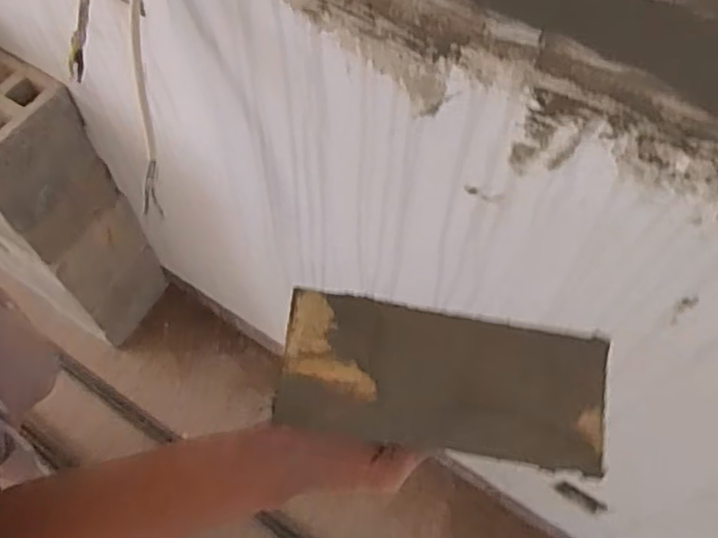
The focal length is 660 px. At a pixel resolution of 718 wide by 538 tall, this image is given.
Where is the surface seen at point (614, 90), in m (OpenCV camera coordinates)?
(0.170, -0.122, 0.459)

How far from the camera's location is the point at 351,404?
1.312ft

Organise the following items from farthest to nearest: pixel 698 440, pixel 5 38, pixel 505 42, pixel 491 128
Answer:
pixel 5 38 → pixel 698 440 → pixel 491 128 → pixel 505 42

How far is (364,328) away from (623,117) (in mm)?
239

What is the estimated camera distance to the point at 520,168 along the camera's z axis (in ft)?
1.876

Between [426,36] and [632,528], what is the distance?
34.98 inches

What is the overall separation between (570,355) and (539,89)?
0.198 meters

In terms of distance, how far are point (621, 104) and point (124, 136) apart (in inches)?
31.27

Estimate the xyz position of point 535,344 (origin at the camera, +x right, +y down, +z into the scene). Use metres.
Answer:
(0.105, 0.044, 0.417)

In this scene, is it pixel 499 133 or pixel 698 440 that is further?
pixel 698 440

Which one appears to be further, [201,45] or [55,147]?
[55,147]

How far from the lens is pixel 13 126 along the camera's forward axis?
944 millimetres

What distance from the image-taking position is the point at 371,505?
4.569ft

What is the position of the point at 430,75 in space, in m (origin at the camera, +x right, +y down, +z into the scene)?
(0.057, -0.160, 0.539)

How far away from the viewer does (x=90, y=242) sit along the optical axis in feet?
4.044

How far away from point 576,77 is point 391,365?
0.239 m

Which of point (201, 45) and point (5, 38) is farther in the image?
point (5, 38)

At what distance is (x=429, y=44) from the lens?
0.512 meters

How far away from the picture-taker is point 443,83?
541 mm

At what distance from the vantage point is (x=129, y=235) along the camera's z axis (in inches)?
52.46

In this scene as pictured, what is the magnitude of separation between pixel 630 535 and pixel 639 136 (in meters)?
0.836

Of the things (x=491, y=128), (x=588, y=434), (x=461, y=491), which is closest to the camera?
(x=588, y=434)

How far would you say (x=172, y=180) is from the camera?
103.4cm
